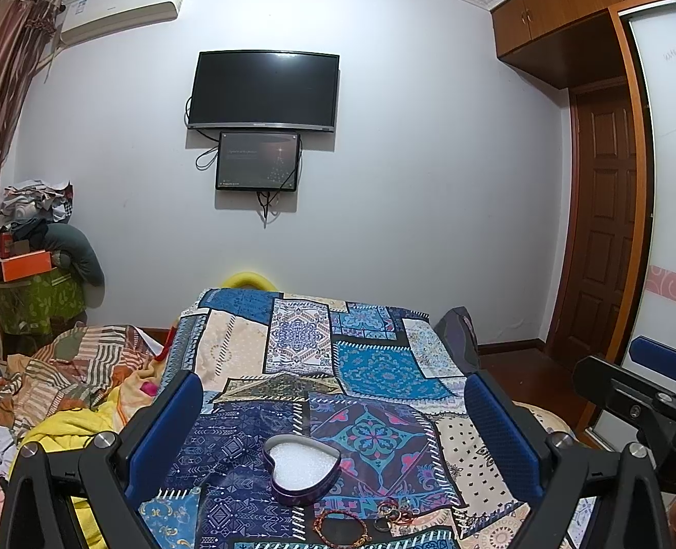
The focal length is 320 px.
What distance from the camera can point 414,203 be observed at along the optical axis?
1664 mm

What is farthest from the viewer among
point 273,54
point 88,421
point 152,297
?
point 152,297

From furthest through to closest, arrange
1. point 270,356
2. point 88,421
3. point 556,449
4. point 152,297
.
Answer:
1. point 152,297
2. point 270,356
3. point 88,421
4. point 556,449

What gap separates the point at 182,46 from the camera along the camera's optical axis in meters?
1.235

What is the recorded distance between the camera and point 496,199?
1751 millimetres

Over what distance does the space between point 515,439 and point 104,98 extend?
2.063 m

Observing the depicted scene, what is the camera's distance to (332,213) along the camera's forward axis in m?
1.599

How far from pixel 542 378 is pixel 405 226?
1.365 metres

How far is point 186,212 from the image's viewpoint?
1.458 m

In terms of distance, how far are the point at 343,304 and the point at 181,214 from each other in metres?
1.010

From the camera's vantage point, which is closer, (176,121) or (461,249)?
(176,121)

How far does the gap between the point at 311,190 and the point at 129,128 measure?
1.081m

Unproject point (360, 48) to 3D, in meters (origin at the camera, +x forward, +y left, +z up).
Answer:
(1.415, -0.125, 1.254)

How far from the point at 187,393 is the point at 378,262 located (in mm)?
1633

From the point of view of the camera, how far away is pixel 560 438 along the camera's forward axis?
2.50 inches

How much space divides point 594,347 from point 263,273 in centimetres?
210.9

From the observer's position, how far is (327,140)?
1.510 m

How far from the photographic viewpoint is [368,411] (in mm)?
477

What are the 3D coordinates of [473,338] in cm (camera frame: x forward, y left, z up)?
(166.9, -78.2, -36.2)

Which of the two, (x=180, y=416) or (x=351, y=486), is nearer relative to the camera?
(x=180, y=416)

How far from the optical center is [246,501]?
0.947 ft

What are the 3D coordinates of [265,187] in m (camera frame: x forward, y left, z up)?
(1.439, 0.346, 0.419)

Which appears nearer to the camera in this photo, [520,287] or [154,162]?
[154,162]
